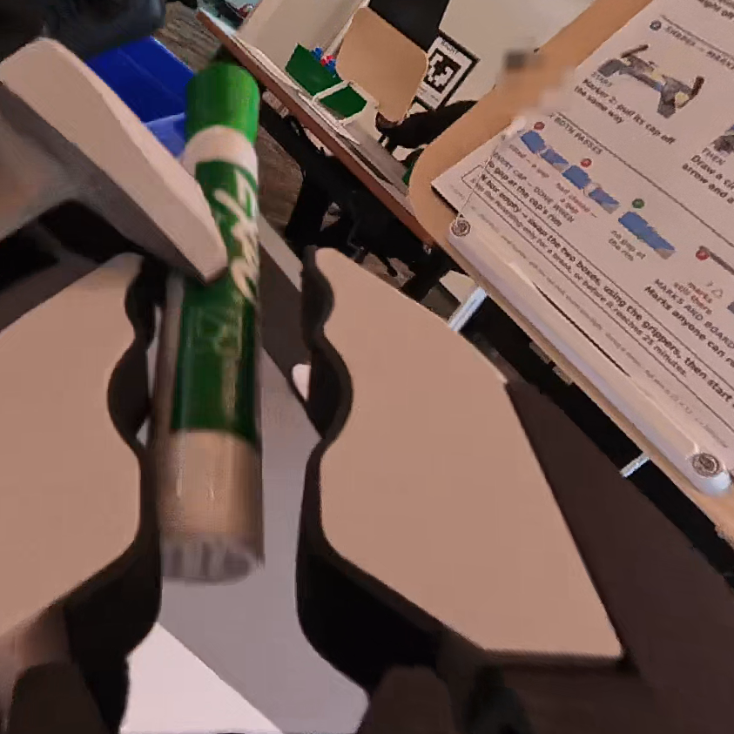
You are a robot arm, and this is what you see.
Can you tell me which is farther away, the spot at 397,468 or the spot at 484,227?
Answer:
the spot at 484,227
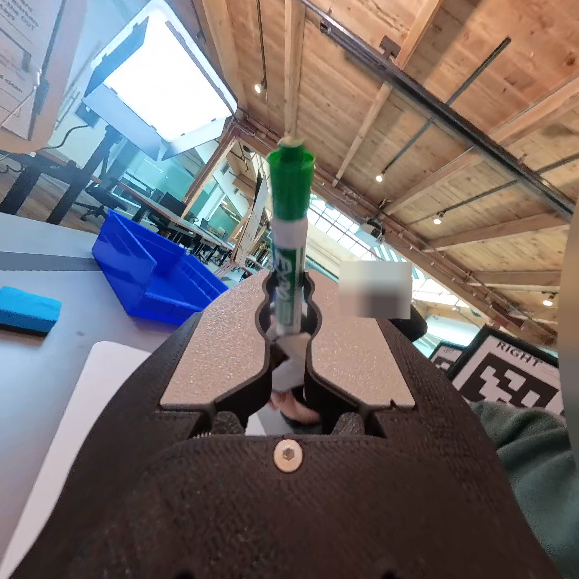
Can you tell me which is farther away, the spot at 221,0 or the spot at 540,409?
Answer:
the spot at 221,0
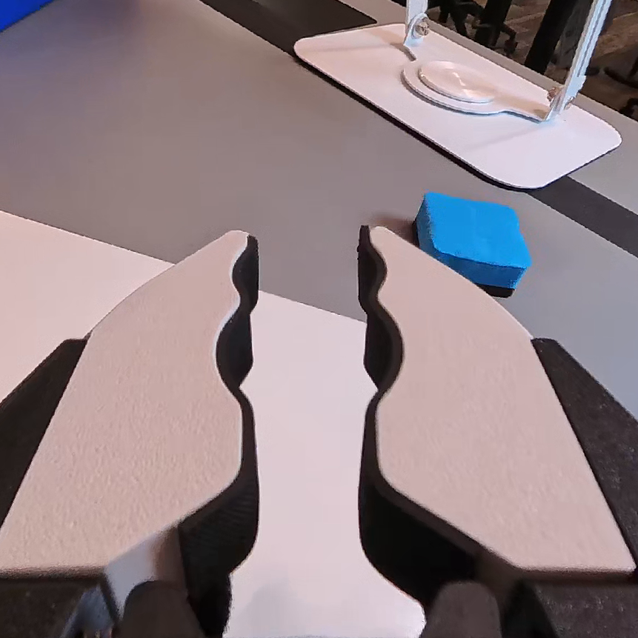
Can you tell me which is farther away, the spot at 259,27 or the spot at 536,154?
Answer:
the spot at 259,27
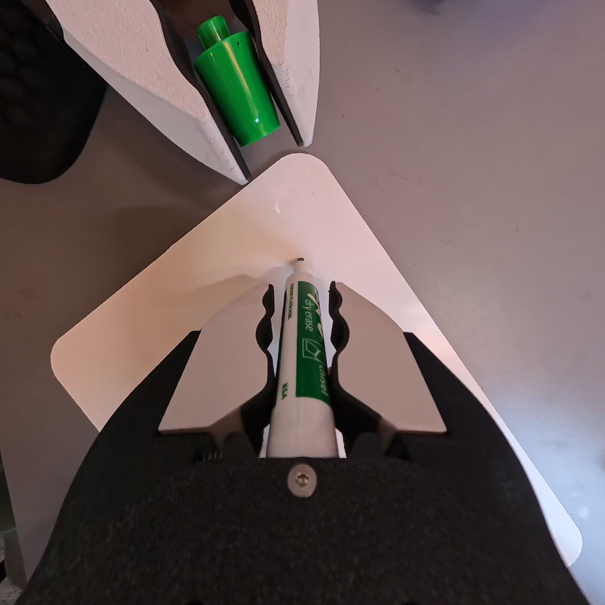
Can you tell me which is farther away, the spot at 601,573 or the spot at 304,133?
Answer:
the spot at 601,573
